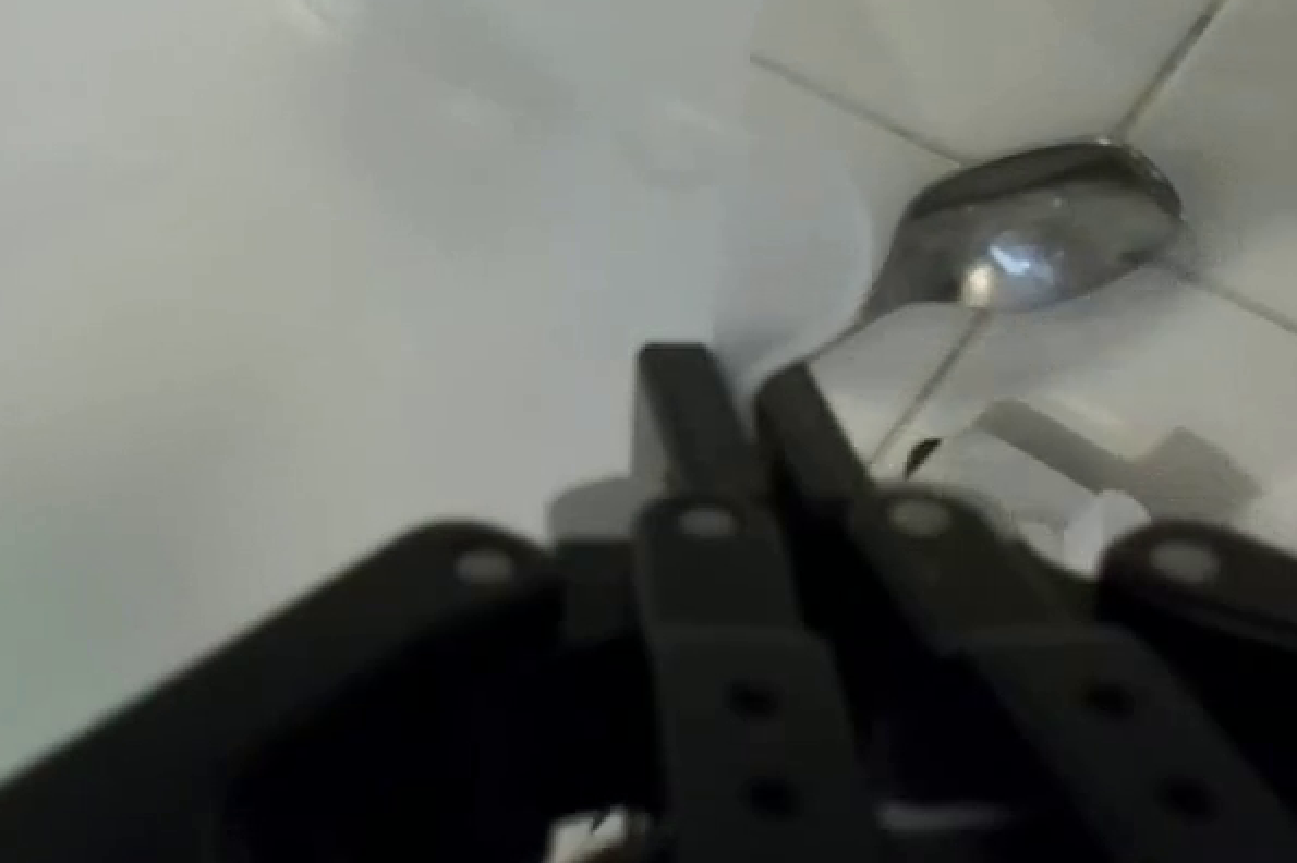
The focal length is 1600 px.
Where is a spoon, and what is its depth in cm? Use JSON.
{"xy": [1060, 214], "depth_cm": 33.0}
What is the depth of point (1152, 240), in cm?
32.5
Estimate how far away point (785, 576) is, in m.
0.12
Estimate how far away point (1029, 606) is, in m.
0.12
